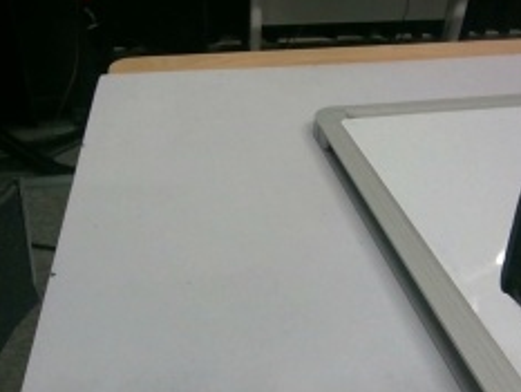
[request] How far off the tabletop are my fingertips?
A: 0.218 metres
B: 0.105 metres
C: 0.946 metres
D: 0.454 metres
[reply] B
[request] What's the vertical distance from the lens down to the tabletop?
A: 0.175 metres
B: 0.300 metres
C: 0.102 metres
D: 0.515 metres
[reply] A
